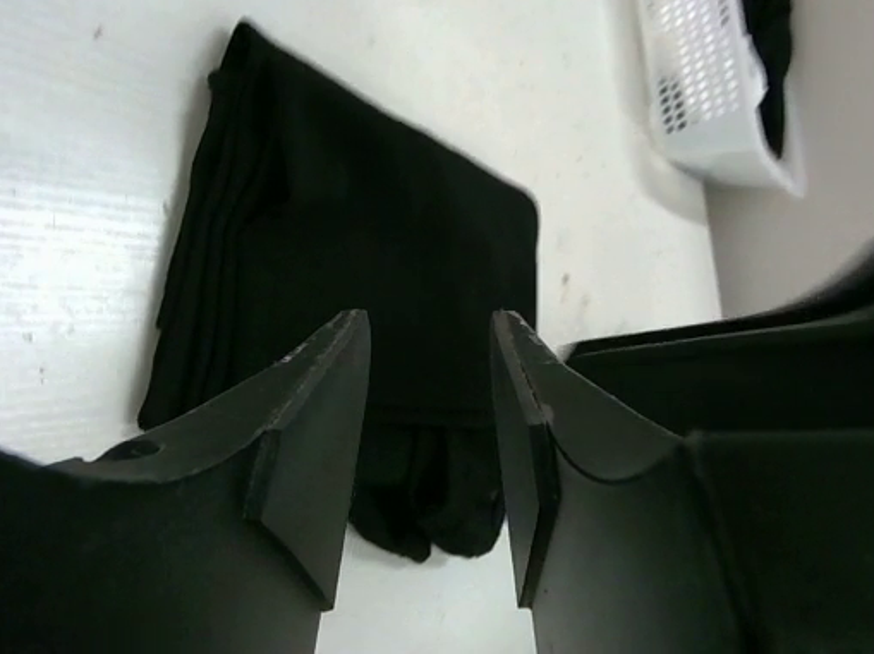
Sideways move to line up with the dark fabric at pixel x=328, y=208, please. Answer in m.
left: 0.047 metres
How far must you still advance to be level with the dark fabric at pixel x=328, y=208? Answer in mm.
118 millimetres
